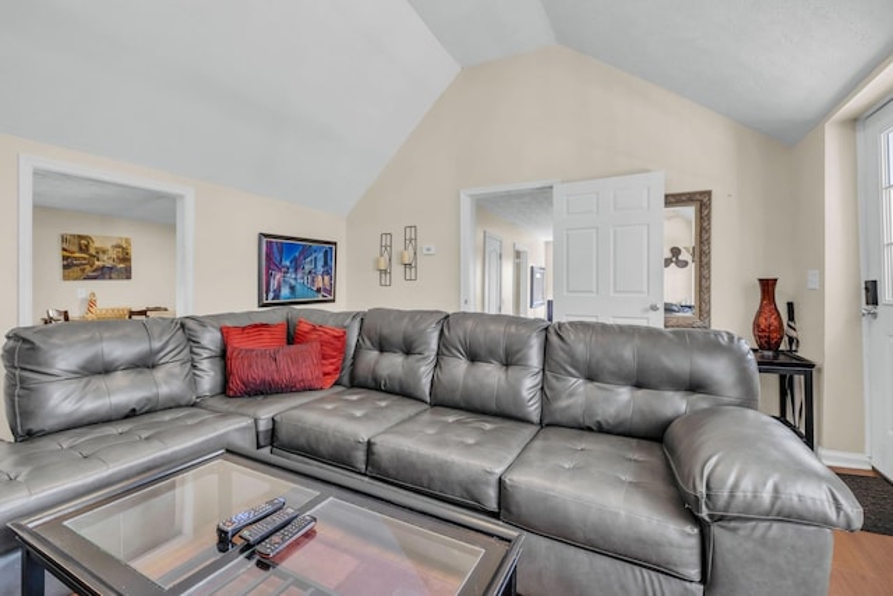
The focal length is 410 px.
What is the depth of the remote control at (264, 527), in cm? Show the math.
Edge pixels: (242, 541), (293, 509)
Real span parallel to the image plane ~ 16.5 cm
Span in pixels = sqrt((293 - 242)**2 + (541 - 509)**2) = 60 px
Depth = focal length * real span / span in pixels = 410 * 16.5 / 60 = 112.8 cm
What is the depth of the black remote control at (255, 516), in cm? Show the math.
Edge pixels: (218, 538), (283, 497)
Real span parallel to the image plane ~ 21.9 cm
Span in pixels = sqrt((283 - 218)**2 + (538 - 497)**2) = 77 px
Depth = focal length * real span / span in pixels = 410 * 21.9 / 77 = 116.6 cm
